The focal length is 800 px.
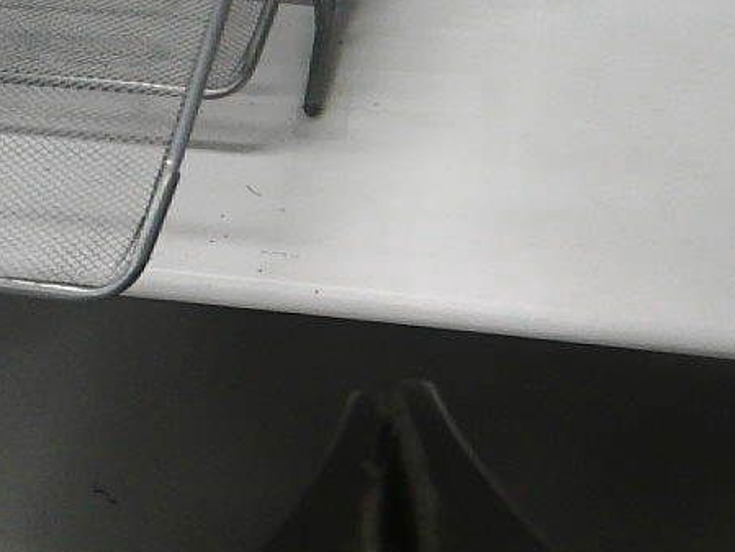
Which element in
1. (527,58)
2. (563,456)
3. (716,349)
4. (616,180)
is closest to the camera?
(716,349)

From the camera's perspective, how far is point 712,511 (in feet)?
3.320

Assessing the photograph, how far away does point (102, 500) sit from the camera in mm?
1144

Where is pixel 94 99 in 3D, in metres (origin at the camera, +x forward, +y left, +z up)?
(0.476, 0.161, 0.104)

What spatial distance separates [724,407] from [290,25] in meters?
0.724

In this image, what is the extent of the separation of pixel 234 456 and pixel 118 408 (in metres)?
0.191

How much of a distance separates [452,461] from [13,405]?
1257 mm

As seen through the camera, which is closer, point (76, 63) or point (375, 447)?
point (375, 447)

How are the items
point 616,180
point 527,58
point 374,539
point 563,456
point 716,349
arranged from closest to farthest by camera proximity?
point 374,539 → point 716,349 → point 616,180 → point 527,58 → point 563,456

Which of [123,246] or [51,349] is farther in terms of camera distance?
[51,349]

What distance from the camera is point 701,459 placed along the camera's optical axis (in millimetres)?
1036

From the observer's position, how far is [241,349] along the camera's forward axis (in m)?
1.103

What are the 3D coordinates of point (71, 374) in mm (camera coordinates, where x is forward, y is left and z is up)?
(1230, 442, -145)

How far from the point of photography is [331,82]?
1.545 feet

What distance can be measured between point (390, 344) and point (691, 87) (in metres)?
0.542

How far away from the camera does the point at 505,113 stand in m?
0.453

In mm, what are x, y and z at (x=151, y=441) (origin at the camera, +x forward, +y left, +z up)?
(1175, 307, -234)

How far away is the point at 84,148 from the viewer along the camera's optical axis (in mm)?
461

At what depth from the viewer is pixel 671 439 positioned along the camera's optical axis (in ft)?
3.445

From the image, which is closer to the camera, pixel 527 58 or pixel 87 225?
pixel 87 225

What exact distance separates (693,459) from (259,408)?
23.27 inches

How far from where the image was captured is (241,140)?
457mm

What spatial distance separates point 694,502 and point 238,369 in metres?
0.618
